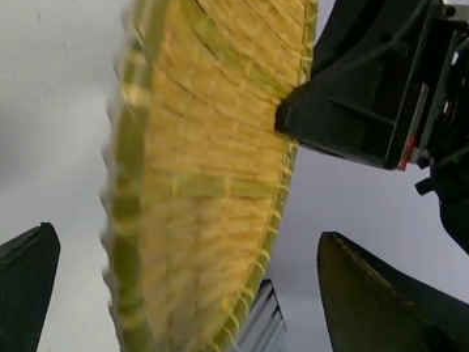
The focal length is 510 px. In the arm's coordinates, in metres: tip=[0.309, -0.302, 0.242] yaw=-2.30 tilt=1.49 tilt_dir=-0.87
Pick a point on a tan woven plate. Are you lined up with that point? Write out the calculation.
Tan woven plate: pixel (221, 17)
Spot straight below the gripper: (175, 241)
Error right in the picture ≈ -0.019 m (as if seen from straight overhead; perspective puts the point's pixel right of the landing spot)
Error up in the picture ≈ 0.062 m
Picture right, in the arm's axes = (cos(yaw), sin(yaw)) = (cos(-2.30), sin(-2.30)) = (-0.666, -0.746)
Picture up, in the arm's axes = (-sin(yaw), cos(yaw)) = (0.746, -0.666)
Move = error right × picture right + error up × picture up = -0.019 × (-0.666, -0.746) + 0.062 × (0.746, -0.666) = (0.059, -0.027) m
New position = tip + move = (0.309, -0.302) + (0.059, -0.027) = (0.368, -0.329) m
Length of the move = √(0.059² + (-0.027)²) = 0.065 m
Lined up (within 0.02 m)? 0.065 ≥ 0.02, so no
